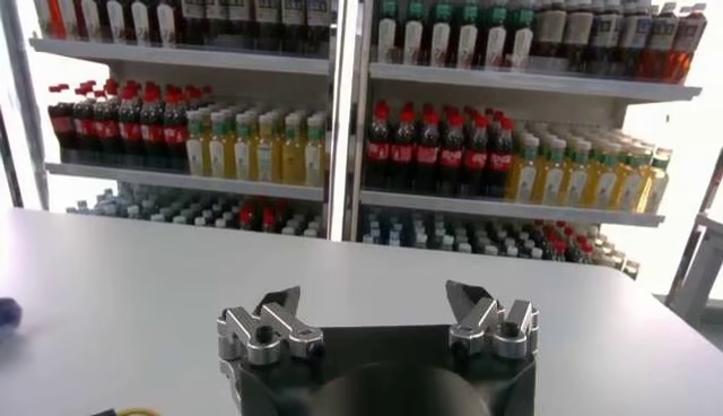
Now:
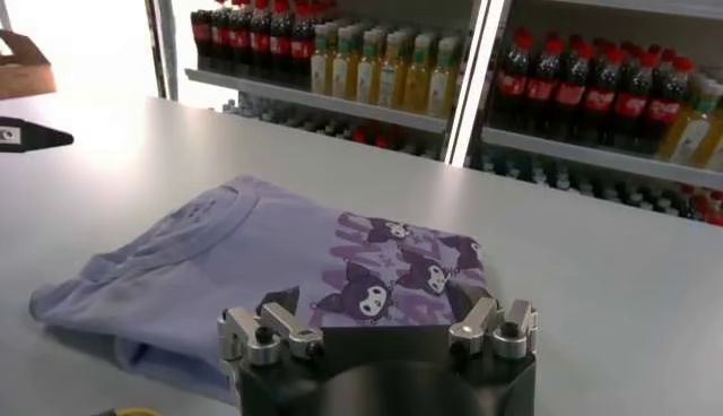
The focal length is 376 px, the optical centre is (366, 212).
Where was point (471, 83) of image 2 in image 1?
[336, 153]
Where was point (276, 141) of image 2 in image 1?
[127, 238]
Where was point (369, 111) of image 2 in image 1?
[251, 187]
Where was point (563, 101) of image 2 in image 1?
[422, 161]
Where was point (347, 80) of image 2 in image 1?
[225, 161]
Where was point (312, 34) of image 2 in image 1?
[185, 120]
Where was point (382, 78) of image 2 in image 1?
[259, 156]
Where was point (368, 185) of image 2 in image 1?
[219, 272]
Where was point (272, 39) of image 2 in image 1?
[143, 127]
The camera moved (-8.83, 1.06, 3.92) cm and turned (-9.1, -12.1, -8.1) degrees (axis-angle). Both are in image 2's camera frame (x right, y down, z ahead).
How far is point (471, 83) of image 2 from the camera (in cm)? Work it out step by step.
Same point in image 1: (336, 153)
Lens distortion: small
Corrected for the turn = (336, 153) rotated by (9.1, 12.1, 8.1) degrees = (430, 91)
Parallax in x = 430 − 471 = -41 px
Pixels from centre = 430 − 366 = 64 px
Depth = (focal length × move right − pixels from centre × move ahead) / parallax = (376 × (-8.83) − 64 × 3.92) / (-41) = (-3320.08 − 250.88) / (-41) = -3570.96 / (-41) = 87.1 cm
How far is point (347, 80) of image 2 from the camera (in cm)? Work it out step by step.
Same point in image 1: (225, 161)
Lens distortion: small
Corrected for the turn = (225, 161) rotated by (9.1, 12.1, 8.1) degrees = (319, 89)
Parallax in x = 319 − 347 = -28 px
Pixels from centre = 319 − 366 = -47 px
Depth = (focal length × move right − pixels from centre × move ahead) / parallax = (376 × (-8.83) − (-47) × 3.92) / (-28) = (-3320.08 − (-184.24)) / (-28) = -3135.84 / (-28) = 112.0 cm
